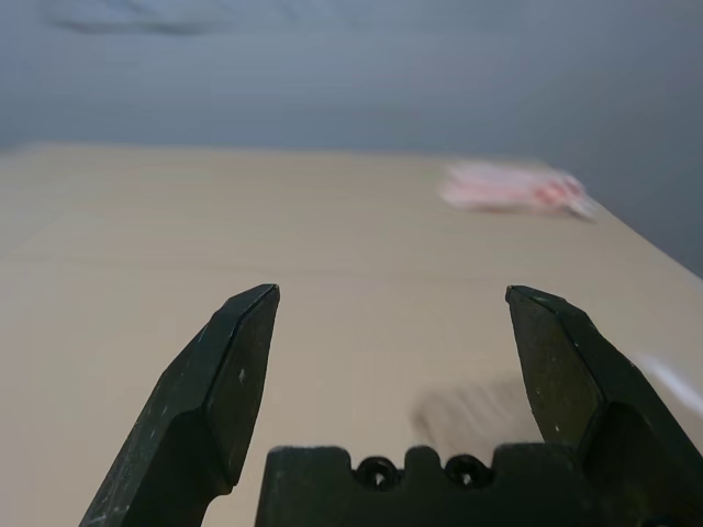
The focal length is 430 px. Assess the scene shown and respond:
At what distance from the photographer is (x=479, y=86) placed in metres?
1.006

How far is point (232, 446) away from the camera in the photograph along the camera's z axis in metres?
0.086

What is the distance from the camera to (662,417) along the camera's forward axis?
0.071 metres

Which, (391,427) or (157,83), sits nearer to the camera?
(391,427)

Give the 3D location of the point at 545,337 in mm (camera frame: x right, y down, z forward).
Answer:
(47, 18, 101)

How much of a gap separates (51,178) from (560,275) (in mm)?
854

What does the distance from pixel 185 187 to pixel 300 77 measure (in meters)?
0.431

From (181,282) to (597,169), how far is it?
3.515 feet

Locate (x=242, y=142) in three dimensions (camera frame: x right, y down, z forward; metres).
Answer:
(-0.263, -0.297, 1.098)

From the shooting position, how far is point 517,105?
3.362ft

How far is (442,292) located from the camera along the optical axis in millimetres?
446

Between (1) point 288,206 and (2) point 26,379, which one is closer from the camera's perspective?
(2) point 26,379

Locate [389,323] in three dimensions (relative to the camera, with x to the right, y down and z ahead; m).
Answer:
(0.039, 0.057, 0.390)

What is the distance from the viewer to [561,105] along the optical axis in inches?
40.25

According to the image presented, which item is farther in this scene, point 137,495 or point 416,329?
point 416,329

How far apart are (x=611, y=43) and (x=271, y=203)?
0.845 m

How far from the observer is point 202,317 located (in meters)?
0.386

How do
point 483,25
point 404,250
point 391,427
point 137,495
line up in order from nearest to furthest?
point 137,495 → point 391,427 → point 404,250 → point 483,25

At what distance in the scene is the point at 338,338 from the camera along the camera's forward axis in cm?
36.5

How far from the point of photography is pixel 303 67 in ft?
3.287

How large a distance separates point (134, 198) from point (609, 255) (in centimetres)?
69.4

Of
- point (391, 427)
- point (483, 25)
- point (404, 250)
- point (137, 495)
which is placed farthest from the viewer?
point (483, 25)

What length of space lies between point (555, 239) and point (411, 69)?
1.950 feet
